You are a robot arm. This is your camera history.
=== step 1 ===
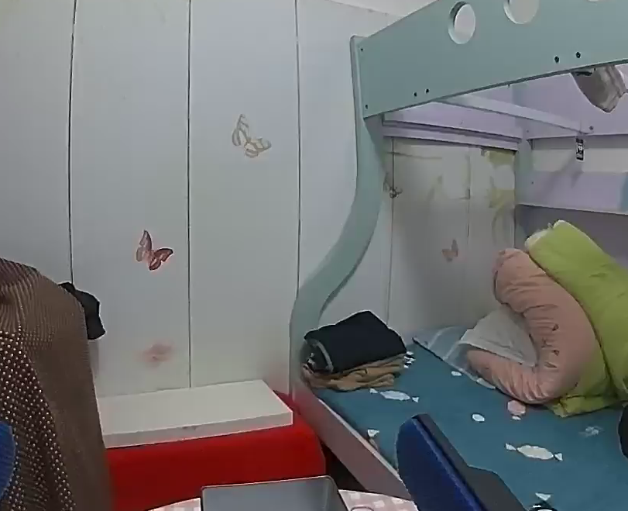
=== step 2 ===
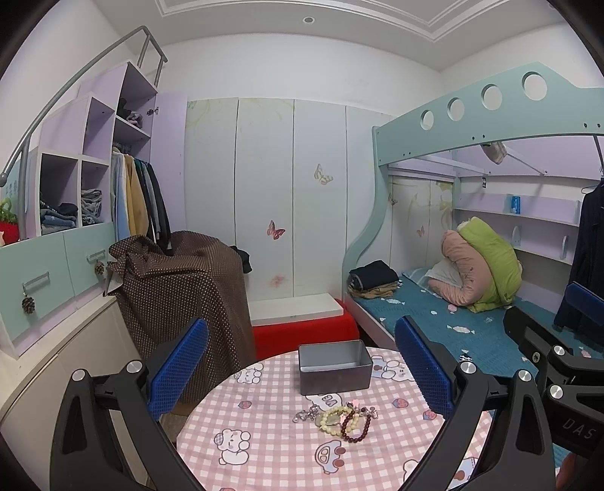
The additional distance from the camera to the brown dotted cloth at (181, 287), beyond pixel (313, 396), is 0.39 m.
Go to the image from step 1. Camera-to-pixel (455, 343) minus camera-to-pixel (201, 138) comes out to 0.30 m.
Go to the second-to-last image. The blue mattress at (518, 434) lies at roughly 1.24 m from the camera.
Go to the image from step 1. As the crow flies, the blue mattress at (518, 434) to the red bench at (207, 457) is 0.92 m.
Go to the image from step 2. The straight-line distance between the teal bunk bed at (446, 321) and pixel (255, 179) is 1.49 m.
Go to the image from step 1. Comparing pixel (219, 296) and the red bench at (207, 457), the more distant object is pixel (219, 296).
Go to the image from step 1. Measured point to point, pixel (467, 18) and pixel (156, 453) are 1.57 m apart.
